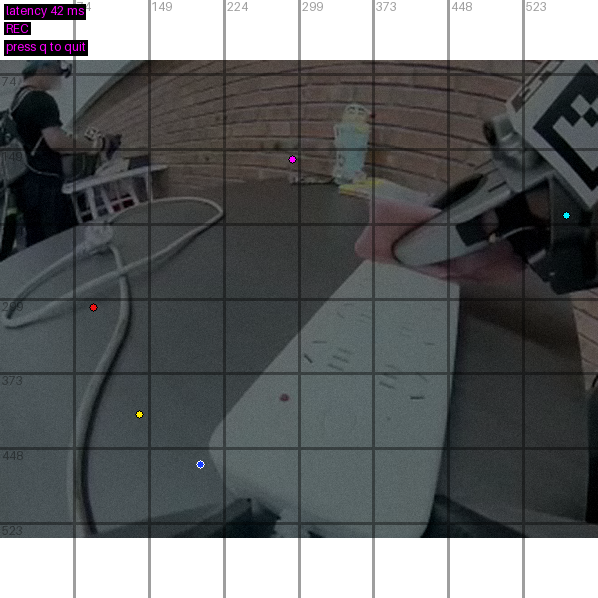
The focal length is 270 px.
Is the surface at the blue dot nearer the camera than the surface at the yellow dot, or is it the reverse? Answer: surface at the blue dot
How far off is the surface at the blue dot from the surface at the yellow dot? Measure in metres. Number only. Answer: 0.051
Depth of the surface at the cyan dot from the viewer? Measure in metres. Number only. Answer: 0.119
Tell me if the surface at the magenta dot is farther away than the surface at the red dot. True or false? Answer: True
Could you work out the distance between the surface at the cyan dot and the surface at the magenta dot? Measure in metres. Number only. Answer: 1.033
